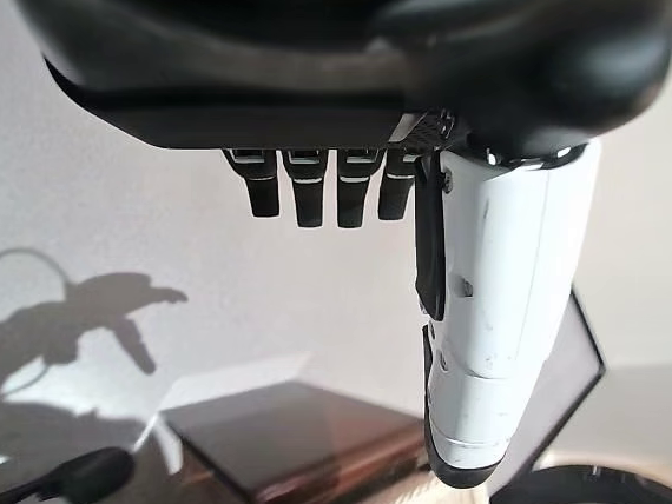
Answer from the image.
which is nearer, pixel (395, 350) or pixel (244, 377) Answer: pixel (244, 377)
Please compare pixel (656, 146) and pixel (159, 199) and say which is nearer to the camera. Answer: pixel (159, 199)
Let me know the depth of pixel (597, 274). [cm] Answer: 147.1
depth of pixel (281, 243)
[cm] Answer: 86.4
